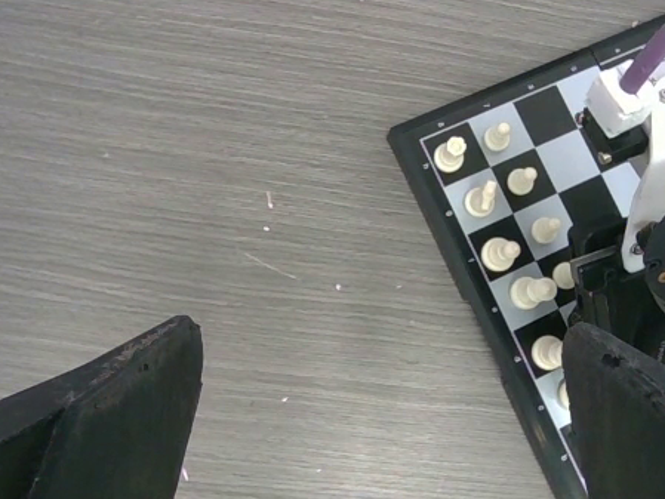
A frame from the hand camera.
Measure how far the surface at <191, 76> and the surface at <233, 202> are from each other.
Around 8.3 centimeters.

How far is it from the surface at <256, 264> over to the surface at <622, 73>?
Around 23.4 centimeters.

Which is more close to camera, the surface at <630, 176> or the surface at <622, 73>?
The surface at <622, 73>.

